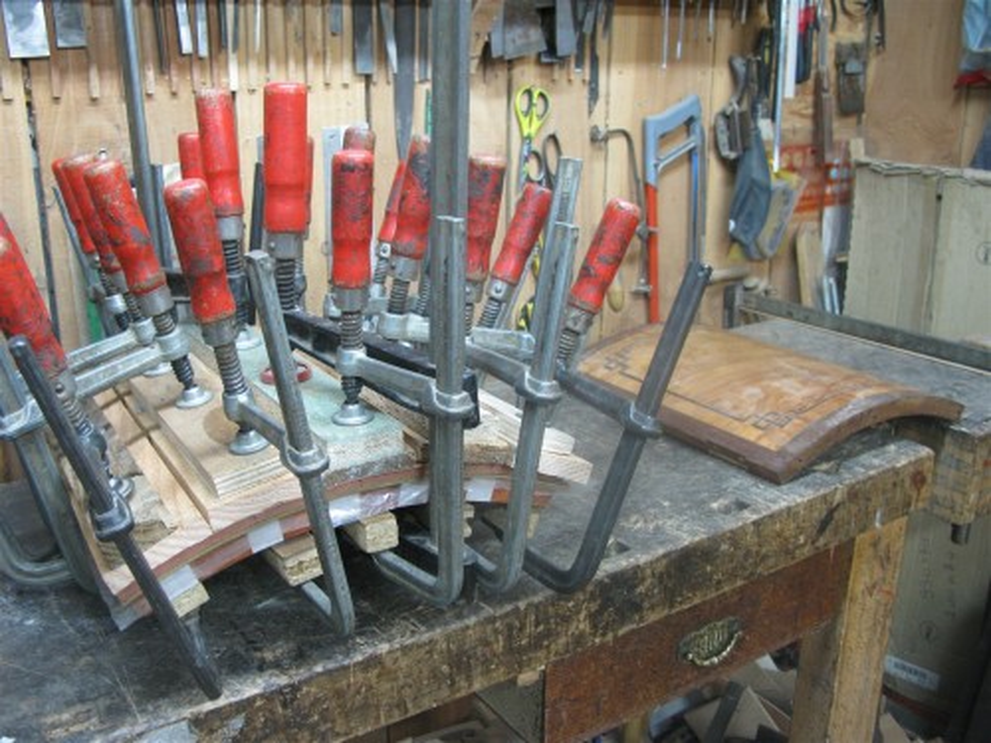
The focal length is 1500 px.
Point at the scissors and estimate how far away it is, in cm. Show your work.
Location: (530, 121)
Opposite edges: (520, 187), (534, 86)
Apparent span = sqrt((534 - 520)^2 + (187 - 86)^2) = 102 px
True span: about 15.7 cm
Depth = focal length * true span / apparent span = 1500 * 15.7 / 102 = 230.9 cm
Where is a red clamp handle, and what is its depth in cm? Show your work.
Location: (286, 157)
Opposite edges: (286, 84), (286, 230)
Apparent span = 230 - 84 = 146 px
True span: about 13.3 cm
Depth = focal length * true span / apparent span = 1500 * 13.3 / 146 = 136.6 cm
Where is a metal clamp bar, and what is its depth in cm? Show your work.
Location: (300, 442)
Opposite edges: (256, 252), (347, 633)
Apparent span = sqrt((347 - 256)^2 + (633 - 252)^2) = 392 px
True span: about 31.0 cm
Depth = focal length * true span / apparent span = 1500 * 31.0 / 392 = 118.6 cm
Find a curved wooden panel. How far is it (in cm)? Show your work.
Location: (758, 397)
Opposite edges: (579, 369), (956, 417)
Apparent span = sqrt((956 - 579)^2 + (417 - 369)^2) = 380 px
True span: about 45.3 cm
Depth = focal length * true span / apparent span = 1500 * 45.3 / 380 = 178.8 cm
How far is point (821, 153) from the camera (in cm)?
278.7
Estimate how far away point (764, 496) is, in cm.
161.4
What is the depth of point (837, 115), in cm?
280.3
